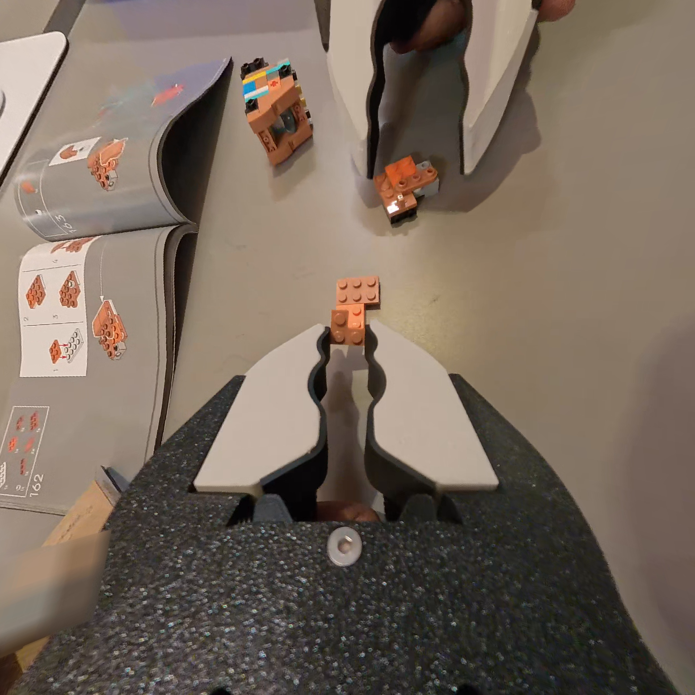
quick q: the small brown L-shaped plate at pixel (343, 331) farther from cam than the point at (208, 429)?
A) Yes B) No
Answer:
A)
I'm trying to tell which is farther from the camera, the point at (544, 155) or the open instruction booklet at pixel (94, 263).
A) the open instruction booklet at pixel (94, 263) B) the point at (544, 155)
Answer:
A)
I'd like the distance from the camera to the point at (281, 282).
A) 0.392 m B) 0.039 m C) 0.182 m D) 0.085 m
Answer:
C)
